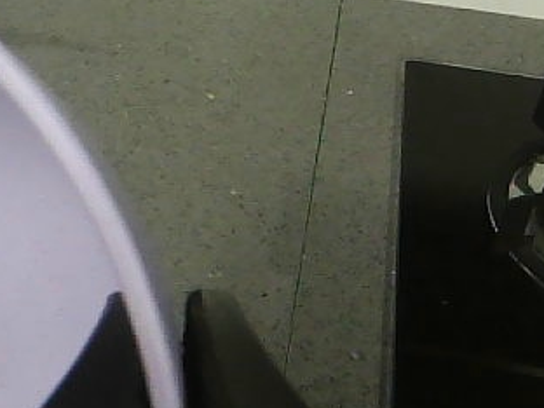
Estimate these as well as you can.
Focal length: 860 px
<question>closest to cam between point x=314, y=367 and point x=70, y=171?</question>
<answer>Point x=70, y=171</answer>
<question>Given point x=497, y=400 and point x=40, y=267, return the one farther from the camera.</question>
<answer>Point x=497, y=400</answer>
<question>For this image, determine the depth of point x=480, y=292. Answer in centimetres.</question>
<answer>Approx. 56 centimeters</answer>
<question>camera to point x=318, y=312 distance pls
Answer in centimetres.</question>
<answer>Approx. 54 centimeters</answer>
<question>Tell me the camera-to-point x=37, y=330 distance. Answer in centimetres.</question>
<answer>Approx. 15 centimeters</answer>
